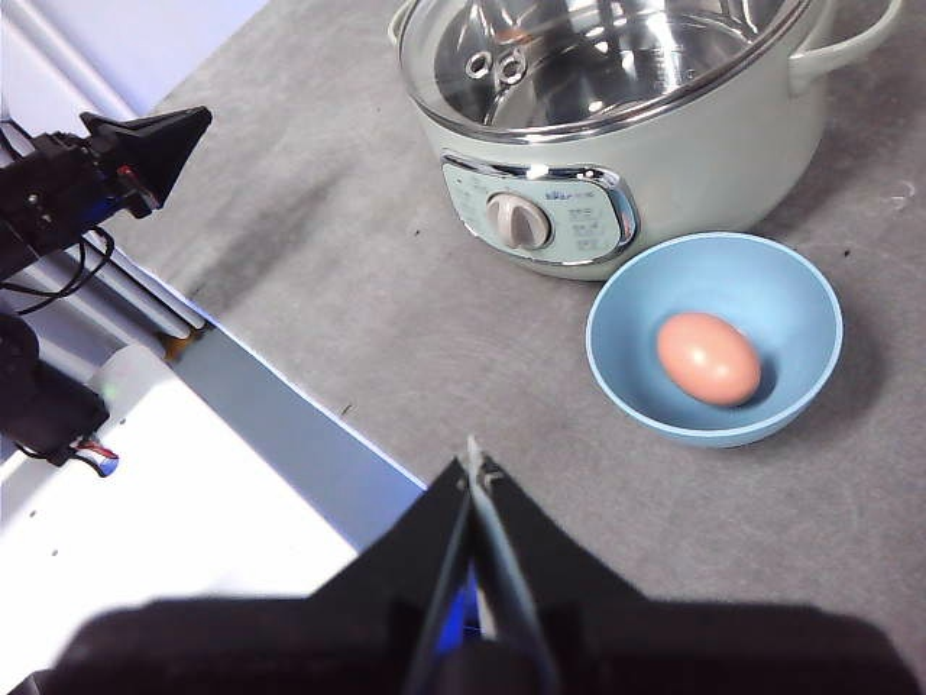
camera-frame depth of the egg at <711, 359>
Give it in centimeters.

It's roughly 33.3 centimeters from the lens.

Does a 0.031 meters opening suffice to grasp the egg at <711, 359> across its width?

Nope.

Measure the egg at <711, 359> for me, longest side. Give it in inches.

Somewhere around 2.3 inches.

